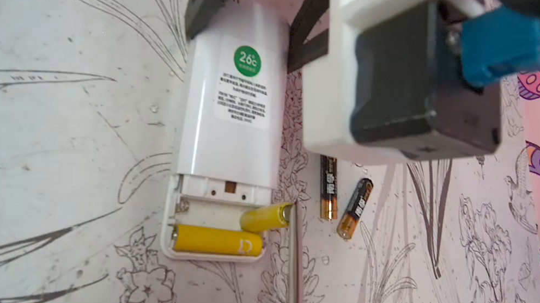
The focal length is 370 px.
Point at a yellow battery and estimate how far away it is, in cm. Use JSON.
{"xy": [191, 239], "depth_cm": 16.2}
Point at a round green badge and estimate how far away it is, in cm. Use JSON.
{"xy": [246, 57], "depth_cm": 18.8}
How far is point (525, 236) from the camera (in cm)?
47.5
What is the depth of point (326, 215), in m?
0.23
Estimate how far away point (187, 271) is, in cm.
17.5
